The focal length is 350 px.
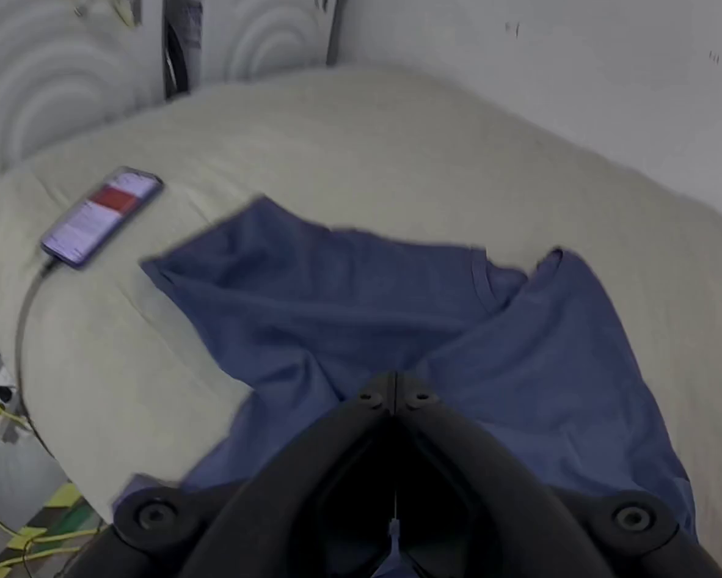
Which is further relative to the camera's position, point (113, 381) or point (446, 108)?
point (446, 108)

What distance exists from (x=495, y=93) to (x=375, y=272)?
3.142ft

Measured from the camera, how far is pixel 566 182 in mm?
589

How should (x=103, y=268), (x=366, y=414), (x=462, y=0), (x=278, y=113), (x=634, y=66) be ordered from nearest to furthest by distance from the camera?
1. (x=366, y=414)
2. (x=103, y=268)
3. (x=278, y=113)
4. (x=634, y=66)
5. (x=462, y=0)

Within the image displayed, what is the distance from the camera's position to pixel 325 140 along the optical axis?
0.52 meters

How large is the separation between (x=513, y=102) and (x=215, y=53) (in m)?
0.92

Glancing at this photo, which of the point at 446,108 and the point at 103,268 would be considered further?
the point at 446,108

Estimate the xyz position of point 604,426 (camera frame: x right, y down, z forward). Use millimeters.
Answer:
(219, 141, 258)

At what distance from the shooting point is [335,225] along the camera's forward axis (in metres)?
0.39

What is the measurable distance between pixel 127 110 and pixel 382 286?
2.217ft

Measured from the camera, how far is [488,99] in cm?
97.4

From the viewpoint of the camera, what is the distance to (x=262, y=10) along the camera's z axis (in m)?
0.69

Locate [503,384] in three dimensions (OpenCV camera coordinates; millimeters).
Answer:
(116, 84, 271)

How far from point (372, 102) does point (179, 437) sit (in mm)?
704

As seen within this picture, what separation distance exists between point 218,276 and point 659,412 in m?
0.46

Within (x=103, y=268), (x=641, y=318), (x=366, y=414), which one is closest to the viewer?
(x=366, y=414)

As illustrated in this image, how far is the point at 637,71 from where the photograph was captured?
2.151 ft

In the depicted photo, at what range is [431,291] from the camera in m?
0.34

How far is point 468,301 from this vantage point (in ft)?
1.12

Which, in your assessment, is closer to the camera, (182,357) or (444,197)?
(182,357)

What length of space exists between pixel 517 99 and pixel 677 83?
54.9 cm

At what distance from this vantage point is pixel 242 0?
0.62m

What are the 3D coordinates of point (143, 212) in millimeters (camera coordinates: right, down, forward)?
(-254, -76, 348)
